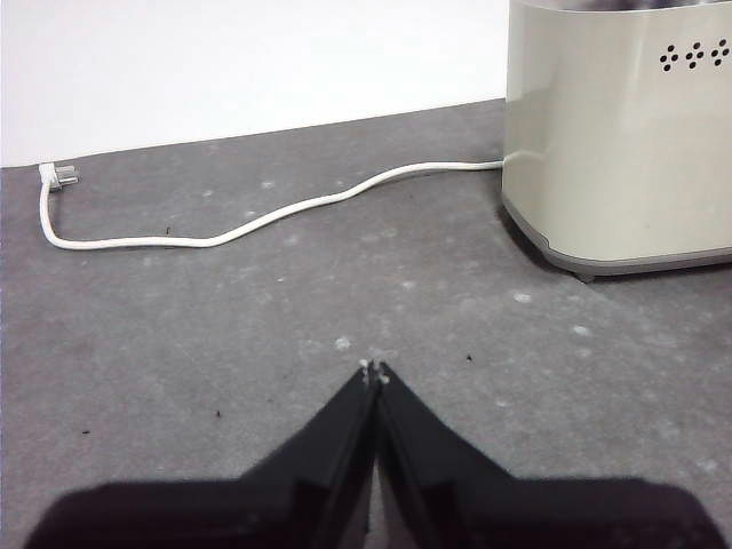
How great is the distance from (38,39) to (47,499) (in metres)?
0.581

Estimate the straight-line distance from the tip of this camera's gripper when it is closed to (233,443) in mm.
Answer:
169

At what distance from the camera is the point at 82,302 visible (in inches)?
15.74

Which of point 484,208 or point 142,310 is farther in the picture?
point 484,208

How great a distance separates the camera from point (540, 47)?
315 mm

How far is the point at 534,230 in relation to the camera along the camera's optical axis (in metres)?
0.369

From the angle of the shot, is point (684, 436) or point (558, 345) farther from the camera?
point (558, 345)

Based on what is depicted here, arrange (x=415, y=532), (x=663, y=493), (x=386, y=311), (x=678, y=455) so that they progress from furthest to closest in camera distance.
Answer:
(x=386, y=311) → (x=678, y=455) → (x=415, y=532) → (x=663, y=493)

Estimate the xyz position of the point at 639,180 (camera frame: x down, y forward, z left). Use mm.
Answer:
(-56, 305, -155)

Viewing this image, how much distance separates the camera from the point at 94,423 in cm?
29.2

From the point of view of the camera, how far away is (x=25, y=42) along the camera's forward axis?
0.613 m

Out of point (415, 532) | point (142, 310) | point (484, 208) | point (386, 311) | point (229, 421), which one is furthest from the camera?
point (484, 208)

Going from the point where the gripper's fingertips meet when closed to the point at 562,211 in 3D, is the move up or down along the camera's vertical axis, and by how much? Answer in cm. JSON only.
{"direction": "up", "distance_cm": 6.8}

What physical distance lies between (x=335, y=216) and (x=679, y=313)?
0.946 feet

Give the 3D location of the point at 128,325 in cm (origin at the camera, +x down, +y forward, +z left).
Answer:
(3.6, 36.9, 17.4)

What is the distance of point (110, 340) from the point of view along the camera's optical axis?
0.356 m

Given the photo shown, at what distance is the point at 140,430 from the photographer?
285 mm

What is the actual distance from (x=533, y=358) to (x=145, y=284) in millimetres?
299

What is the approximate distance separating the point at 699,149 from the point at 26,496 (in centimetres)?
40.0

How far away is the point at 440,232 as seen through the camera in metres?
0.438

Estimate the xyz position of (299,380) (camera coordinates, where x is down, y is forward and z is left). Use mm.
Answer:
(62, 305, 44)

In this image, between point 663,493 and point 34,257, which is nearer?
point 663,493

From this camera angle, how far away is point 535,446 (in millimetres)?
251

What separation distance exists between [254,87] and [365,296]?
0.444 m

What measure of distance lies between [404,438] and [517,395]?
0.669ft

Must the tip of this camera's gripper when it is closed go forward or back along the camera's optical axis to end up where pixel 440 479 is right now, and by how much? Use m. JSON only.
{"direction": "back", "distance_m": 0.055}

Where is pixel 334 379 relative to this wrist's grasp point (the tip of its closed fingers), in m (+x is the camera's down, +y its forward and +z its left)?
(0.034, 0.171, 0.023)
